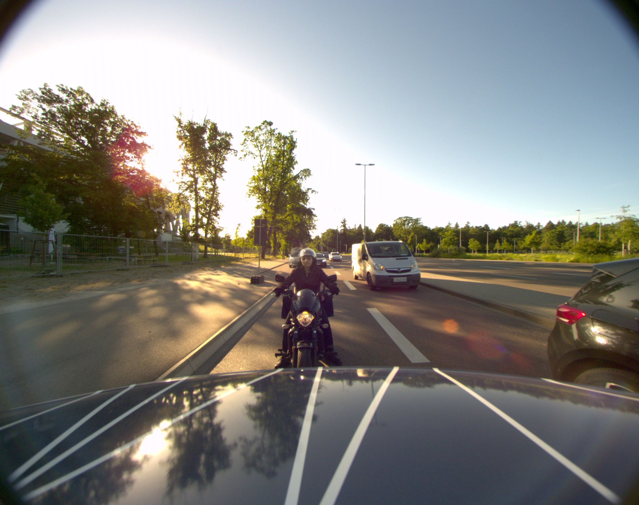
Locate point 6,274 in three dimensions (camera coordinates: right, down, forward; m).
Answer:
(-15.94, 1.00, 11.38)

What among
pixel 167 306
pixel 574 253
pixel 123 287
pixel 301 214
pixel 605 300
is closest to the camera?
pixel 605 300

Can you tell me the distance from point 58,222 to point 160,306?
14.8 m

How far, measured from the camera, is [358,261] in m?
10.8

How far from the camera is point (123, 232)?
28.1 meters

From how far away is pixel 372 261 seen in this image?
29.0 feet

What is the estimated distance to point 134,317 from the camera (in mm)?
5232

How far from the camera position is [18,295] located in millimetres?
7123

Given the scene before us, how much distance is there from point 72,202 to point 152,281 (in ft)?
71.7

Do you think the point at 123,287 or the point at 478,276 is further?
the point at 478,276

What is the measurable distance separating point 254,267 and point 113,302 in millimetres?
13738

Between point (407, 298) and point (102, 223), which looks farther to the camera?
point (102, 223)

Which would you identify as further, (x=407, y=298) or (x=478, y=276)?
(x=478, y=276)

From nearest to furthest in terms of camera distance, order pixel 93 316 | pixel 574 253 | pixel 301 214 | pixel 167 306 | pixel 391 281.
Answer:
pixel 93 316
pixel 167 306
pixel 391 281
pixel 574 253
pixel 301 214

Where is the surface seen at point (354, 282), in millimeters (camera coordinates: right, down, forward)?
(1812, 1466, 12013)

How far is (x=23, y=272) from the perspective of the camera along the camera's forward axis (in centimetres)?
1238

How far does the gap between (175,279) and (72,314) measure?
20.8 ft

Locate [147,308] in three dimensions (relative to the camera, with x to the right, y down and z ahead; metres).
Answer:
(-4.69, 1.44, 6.06)

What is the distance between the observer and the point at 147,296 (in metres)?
7.45

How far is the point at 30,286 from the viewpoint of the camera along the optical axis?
8631 mm

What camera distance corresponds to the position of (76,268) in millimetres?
14827

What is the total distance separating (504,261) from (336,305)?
1271 inches

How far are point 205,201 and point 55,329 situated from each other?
2665 centimetres
